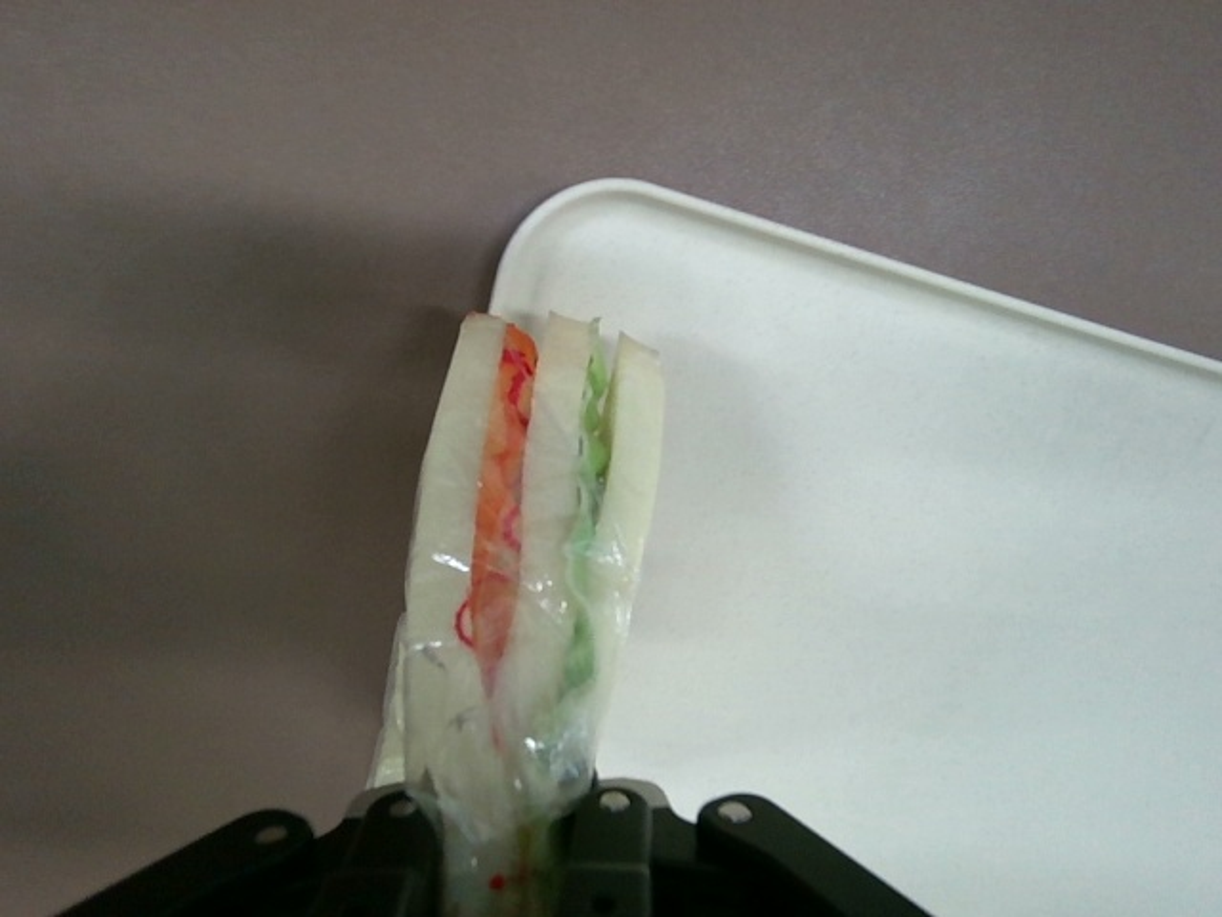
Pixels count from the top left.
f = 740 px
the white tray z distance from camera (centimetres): 26
